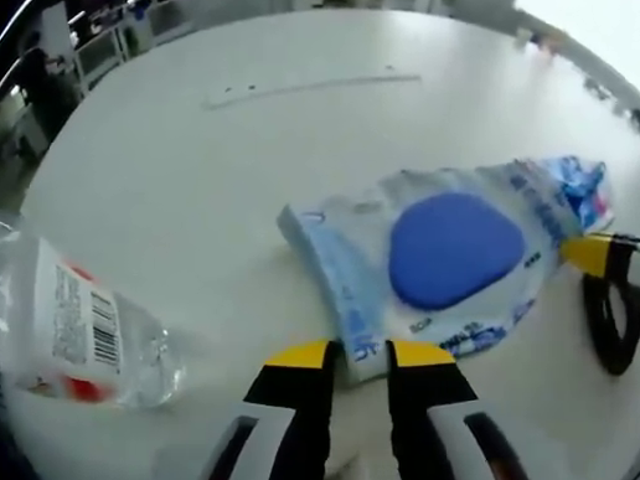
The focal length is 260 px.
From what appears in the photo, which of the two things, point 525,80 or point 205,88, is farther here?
point 525,80

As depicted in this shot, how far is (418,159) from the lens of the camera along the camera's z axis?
0.702ft

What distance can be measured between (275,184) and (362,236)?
8.5 cm

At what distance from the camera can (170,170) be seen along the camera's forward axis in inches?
8.67

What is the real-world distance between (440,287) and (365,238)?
55mm

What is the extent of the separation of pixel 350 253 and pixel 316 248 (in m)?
0.020

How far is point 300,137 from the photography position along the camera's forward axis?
232 mm

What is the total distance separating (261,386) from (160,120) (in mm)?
338

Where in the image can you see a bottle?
[55,328]

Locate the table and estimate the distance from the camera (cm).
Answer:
[216, 173], 21.4 cm

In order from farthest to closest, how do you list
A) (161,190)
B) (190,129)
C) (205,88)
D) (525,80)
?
1. (525,80)
2. (205,88)
3. (190,129)
4. (161,190)

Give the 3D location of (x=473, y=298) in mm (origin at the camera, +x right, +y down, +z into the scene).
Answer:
(94, 38, 141)

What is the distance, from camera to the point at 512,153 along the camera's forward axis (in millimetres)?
223

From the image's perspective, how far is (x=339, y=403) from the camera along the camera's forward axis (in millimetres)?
123

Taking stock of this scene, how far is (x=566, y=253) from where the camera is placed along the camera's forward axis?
0.146m

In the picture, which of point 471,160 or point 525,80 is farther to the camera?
point 525,80

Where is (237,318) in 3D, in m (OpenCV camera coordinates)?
(-0.051, 0.047, 0.151)

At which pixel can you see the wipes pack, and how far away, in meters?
(445, 257), 0.152 meters

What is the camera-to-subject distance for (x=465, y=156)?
0.217 metres

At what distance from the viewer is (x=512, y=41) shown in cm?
61.6
